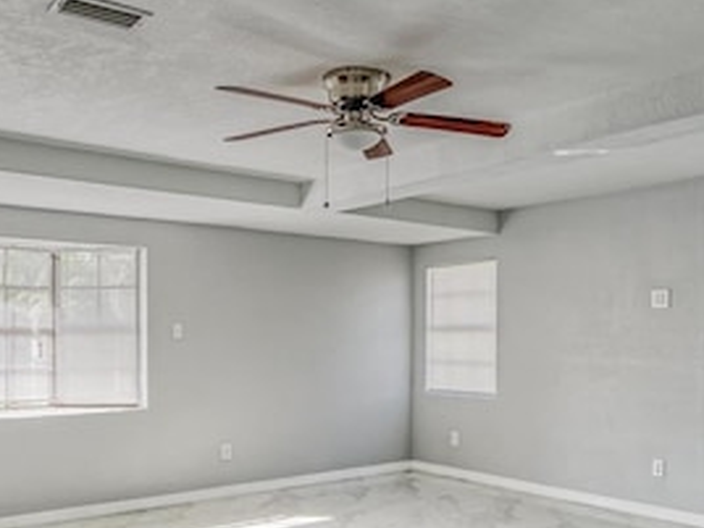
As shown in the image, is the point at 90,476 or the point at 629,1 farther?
the point at 90,476

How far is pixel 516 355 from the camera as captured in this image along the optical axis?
644 cm

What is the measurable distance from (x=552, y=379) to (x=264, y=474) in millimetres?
2510

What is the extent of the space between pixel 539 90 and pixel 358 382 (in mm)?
4065

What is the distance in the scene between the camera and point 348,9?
270cm

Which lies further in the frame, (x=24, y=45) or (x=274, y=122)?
(x=274, y=122)

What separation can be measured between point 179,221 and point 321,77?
305cm

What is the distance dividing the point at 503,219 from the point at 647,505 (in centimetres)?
257

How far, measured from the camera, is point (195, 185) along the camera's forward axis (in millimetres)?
5020

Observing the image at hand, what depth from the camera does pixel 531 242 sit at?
6362mm

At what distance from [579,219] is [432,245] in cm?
163

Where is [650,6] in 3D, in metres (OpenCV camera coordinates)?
(1.01, -0.85, 2.69)

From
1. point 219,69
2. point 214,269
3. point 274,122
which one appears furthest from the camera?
point 214,269

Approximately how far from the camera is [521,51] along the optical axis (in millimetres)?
3083

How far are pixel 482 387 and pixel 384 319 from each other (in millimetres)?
1129

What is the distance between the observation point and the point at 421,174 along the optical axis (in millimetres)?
4509

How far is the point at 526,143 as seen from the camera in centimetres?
395

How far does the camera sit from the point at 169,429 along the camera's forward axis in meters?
5.98

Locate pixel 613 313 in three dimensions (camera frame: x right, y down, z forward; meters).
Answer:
(1.95, 0.38, 5.72)

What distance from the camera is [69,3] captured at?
8.76 ft

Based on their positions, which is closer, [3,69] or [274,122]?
[3,69]

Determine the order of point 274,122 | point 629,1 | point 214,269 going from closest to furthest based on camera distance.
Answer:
point 629,1 < point 274,122 < point 214,269

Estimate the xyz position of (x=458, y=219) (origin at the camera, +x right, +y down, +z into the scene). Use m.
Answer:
(0.86, -0.34, 6.30)
